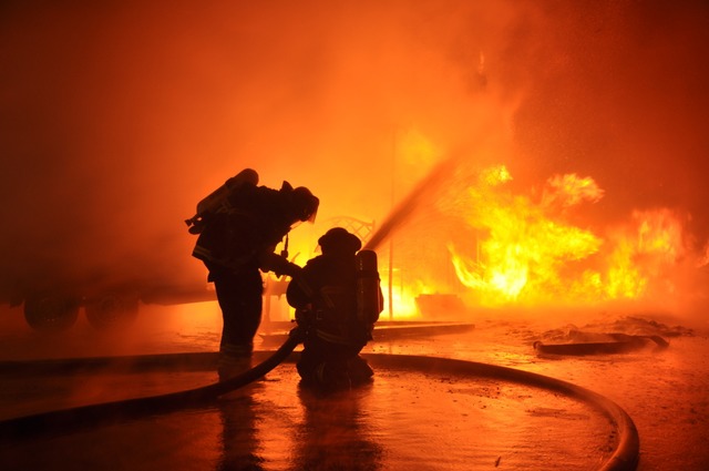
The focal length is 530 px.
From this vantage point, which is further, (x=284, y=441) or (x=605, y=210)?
(x=605, y=210)

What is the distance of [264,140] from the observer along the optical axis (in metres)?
16.2

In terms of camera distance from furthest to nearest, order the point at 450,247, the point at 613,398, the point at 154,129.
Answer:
the point at 450,247 > the point at 154,129 > the point at 613,398

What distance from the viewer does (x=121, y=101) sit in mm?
13164

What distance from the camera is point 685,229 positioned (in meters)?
23.0

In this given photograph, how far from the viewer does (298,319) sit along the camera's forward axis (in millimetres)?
4809

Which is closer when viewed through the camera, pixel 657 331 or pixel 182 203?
pixel 657 331

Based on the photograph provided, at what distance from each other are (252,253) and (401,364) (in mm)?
2484

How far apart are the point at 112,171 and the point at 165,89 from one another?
8.27 ft

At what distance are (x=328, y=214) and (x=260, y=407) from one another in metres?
18.2

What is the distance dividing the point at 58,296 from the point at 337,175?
11.5 meters

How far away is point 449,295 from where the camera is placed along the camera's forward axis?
19.7 meters

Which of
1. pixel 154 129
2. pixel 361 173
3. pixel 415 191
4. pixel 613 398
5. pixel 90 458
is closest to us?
pixel 90 458

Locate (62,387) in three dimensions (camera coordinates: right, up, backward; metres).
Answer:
(-2.79, -1.45, -5.08)

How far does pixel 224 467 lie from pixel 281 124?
14.5 metres

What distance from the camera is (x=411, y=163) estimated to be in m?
19.8

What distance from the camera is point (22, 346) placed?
943 cm

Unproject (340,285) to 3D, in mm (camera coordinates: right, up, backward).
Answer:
(-124, -447, -4770)

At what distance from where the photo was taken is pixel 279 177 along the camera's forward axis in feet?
57.1

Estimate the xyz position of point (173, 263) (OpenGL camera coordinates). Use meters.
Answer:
(-4.31, -0.66, -12.64)

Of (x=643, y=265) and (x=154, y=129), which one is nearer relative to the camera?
(x=154, y=129)

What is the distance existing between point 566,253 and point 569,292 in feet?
7.32

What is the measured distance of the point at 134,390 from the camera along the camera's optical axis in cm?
482
